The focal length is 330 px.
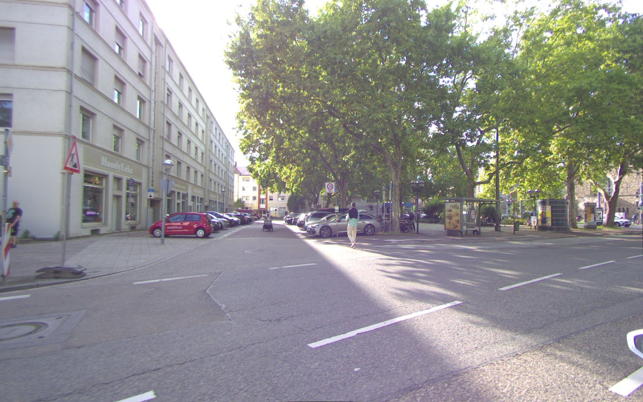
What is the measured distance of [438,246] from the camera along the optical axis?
13790 mm

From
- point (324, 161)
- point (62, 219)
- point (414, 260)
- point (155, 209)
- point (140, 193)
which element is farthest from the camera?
point (324, 161)

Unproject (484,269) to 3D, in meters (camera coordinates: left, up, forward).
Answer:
(-4.00, -1.58, 8.22)

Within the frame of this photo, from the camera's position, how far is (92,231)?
1863 cm

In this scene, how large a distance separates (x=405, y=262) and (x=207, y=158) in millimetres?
47175

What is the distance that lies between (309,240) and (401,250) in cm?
541

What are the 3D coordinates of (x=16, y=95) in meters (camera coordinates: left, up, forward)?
(14.35, 4.82, 15.37)

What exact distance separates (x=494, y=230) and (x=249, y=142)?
26707 millimetres

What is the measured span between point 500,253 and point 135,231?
67.6 ft

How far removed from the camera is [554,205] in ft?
95.3

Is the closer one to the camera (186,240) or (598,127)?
(186,240)

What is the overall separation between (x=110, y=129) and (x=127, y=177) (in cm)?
353

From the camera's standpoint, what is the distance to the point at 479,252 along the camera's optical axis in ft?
38.9

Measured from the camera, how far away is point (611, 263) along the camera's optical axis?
931cm

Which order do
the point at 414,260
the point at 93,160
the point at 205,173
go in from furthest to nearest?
the point at 205,173 → the point at 93,160 → the point at 414,260

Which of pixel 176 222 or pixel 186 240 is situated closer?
pixel 186 240

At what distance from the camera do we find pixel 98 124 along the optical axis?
1894 cm

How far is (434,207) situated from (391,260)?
4400cm

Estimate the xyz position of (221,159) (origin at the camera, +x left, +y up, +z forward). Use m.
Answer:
(20.25, 8.36, 65.10)

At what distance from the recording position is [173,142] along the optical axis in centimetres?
3321

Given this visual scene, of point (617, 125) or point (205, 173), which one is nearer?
point (617, 125)

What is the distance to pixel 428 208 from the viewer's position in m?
50.5

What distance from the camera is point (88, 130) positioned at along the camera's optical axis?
60.2 ft
